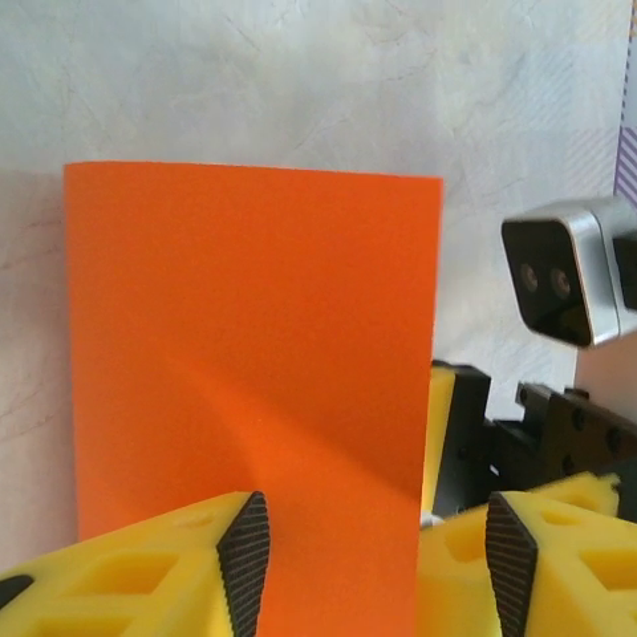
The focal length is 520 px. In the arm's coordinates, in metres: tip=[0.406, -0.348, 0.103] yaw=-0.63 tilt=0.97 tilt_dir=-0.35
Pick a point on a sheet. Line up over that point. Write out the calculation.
Sheet: pixel (247, 345)
Where the gripper would land: (334, 500)
Error right in the image ≈ -0.006 m
Error up in the image ≈ 0.029 m
Image right, in the arm's axes = (cos(yaw), sin(yaw)) = (cos(-0.63), sin(-0.63)) = (0.808, -0.589)
Image up, in the arm's axes = (-sin(yaw), cos(yaw)) = (0.589, 0.808)
Move = error right × image right + error up × image up = -0.006 × (0.808, -0.589) + 0.029 × (0.589, 0.808) = (0.012, 0.027) m
New position = tip + move = (0.406, -0.348) + (0.012, 0.027) = (0.418, -0.321) m
Distance to move = √(0.012² + 0.027²) = 0.030 m
Lined up to begin with (within 0.02 m)? 0.030 ≥ 0.02, so no
